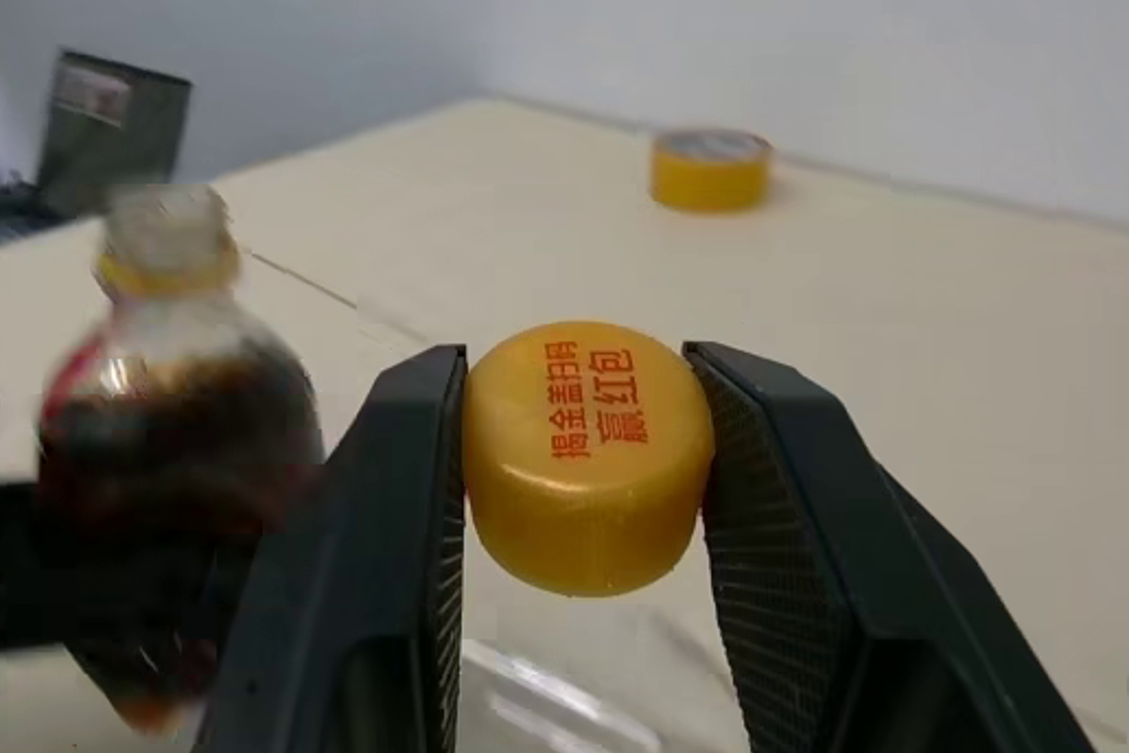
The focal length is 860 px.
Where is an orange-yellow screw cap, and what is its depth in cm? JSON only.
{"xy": [587, 419], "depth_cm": 8.8}
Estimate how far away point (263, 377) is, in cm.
21.7
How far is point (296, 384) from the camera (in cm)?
22.7
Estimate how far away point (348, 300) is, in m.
0.53
